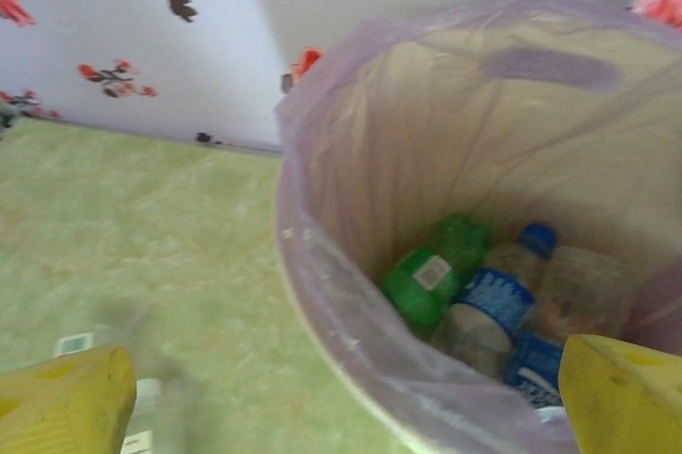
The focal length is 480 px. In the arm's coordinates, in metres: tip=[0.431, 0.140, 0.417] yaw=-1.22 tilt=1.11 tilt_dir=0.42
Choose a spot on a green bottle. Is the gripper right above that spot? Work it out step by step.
Green bottle: at (432, 274)
Where the gripper would land: below the picture
Error right in the picture ≈ 0.036 m
Error up in the picture ≈ 0.157 m
Picture right, in the arm's axes = (cos(yaw), sin(yaw)) = (cos(-1.22), sin(-1.22)) = (0.344, -0.939)
Picture up, in the arm's axes = (-sin(yaw), cos(yaw)) = (0.939, 0.344)
Move = error right · picture right + error up · picture up = 0.036 · (0.344, -0.939) + 0.157 · (0.939, 0.344) = (0.160, 0.020) m
Target = tip + move = (0.431, 0.140) + (0.160, 0.020) = (0.591, 0.160) m
Distance to move = √(0.160² + 0.020²) = 0.161 m
Lined up (within 0.02 m)? 0.161 ≥ 0.02, so no
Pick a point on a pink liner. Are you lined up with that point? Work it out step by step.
Pink liner: at (310, 288)
Where the gripper would land: below the picture
Error right in the picture ≈ -0.028 m
Error up in the picture ≈ 0.061 m
Picture right, in the arm's axes = (cos(yaw), sin(yaw)) = (cos(-1.22), sin(-1.22)) = (0.344, -0.939)
Picture up, in the arm's axes = (-sin(yaw), cos(yaw)) = (0.939, 0.344)
Move = error right · picture right + error up · picture up = -0.028 · (0.344, -0.939) + 0.061 · (0.939, 0.344) = (0.048, 0.047) m
Target = tip + move = (0.431, 0.140) + (0.048, 0.047) = (0.479, 0.187) m
Distance to move = √(0.048² + 0.047²) = 0.067 m
Lined up (within 0.02 m)? 0.067 ≥ 0.02, so no
